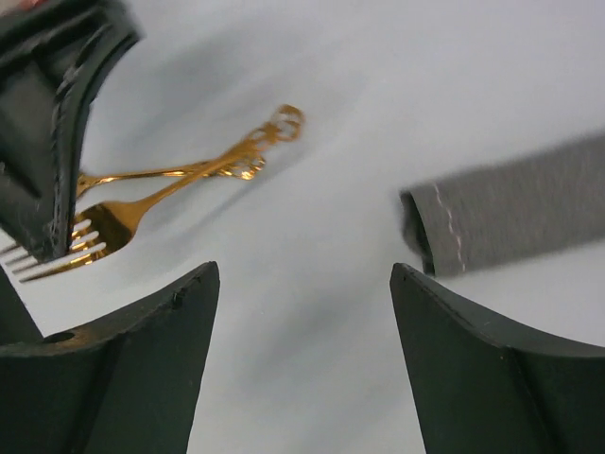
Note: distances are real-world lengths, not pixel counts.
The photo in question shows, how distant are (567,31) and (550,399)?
19.09 inches

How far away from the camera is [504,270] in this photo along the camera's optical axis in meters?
0.324

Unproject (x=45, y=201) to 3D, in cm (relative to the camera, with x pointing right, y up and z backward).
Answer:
(-12.7, 1.5, -18.3)

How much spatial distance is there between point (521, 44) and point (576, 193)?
0.174 metres

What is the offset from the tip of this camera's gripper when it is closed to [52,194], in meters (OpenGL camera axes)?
(-0.122, 0.035, -0.032)

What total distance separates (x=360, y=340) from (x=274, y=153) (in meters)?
0.174

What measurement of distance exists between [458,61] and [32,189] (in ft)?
1.233

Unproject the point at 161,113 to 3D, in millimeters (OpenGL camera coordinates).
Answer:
(-125, 104, -326)

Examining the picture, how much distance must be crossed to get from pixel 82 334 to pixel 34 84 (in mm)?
131

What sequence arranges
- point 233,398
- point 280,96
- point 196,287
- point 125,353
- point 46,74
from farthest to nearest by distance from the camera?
point 280,96 > point 233,398 > point 46,74 > point 196,287 > point 125,353

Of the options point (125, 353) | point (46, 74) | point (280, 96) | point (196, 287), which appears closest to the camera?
point (125, 353)

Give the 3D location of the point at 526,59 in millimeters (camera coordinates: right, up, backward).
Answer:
(231, 179, -379)

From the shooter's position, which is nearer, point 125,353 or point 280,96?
point 125,353

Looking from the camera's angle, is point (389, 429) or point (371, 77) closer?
point (389, 429)

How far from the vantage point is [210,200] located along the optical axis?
0.313 meters

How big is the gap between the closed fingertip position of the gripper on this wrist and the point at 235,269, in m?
0.161

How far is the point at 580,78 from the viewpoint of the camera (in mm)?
381

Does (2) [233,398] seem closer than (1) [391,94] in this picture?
Yes

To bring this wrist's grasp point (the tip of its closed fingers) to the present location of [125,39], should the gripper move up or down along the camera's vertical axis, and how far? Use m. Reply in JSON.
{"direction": "up", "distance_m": 0.100}

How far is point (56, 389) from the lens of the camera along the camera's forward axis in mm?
56

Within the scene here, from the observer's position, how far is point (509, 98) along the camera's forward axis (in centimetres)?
36.4

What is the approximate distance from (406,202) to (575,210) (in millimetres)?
149

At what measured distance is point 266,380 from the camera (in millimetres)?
281

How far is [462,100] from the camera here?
0.358m

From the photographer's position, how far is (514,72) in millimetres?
374

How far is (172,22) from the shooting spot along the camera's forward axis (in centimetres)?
35.1

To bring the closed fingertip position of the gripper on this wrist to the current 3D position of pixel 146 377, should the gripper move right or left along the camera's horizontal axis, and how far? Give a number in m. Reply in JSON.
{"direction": "left", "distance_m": 0.035}
